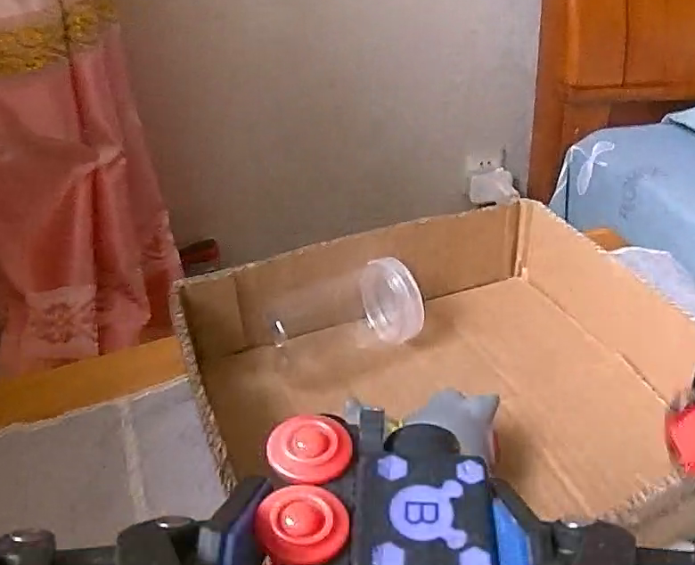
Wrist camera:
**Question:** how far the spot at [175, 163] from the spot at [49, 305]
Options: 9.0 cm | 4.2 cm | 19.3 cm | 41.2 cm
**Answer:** 41.2 cm

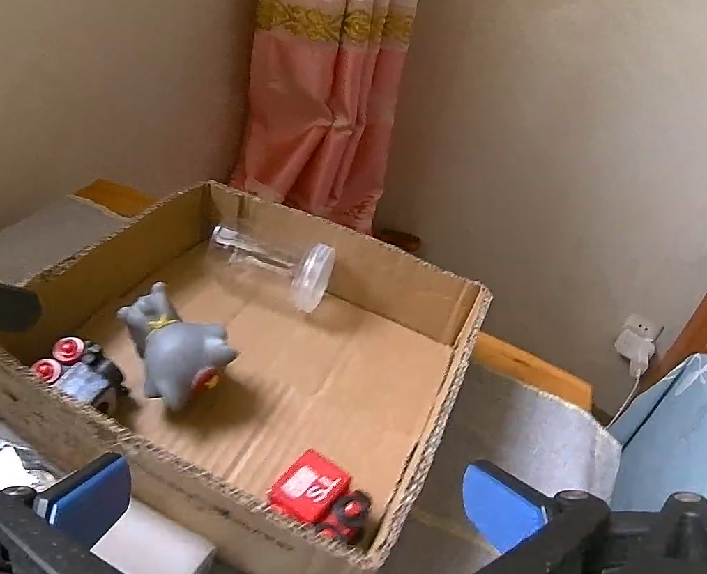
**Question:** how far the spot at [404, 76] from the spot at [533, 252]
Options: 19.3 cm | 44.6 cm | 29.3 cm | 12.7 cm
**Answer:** 44.6 cm

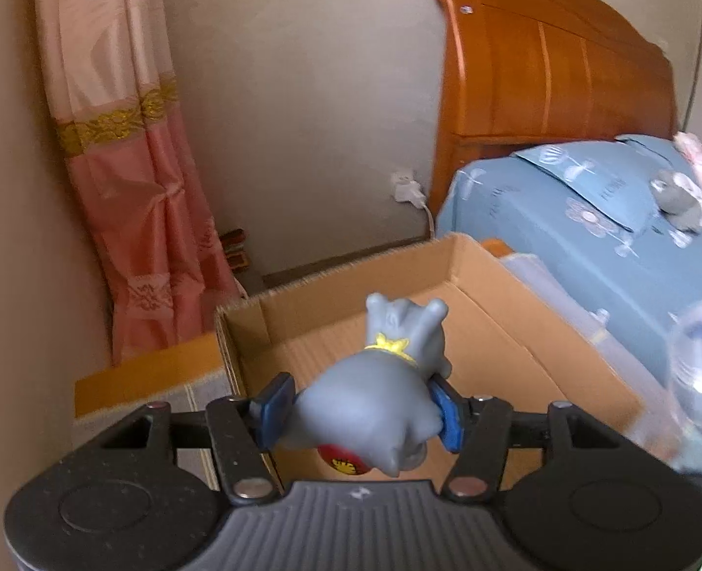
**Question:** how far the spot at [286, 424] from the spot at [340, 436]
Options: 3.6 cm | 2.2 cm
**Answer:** 2.2 cm

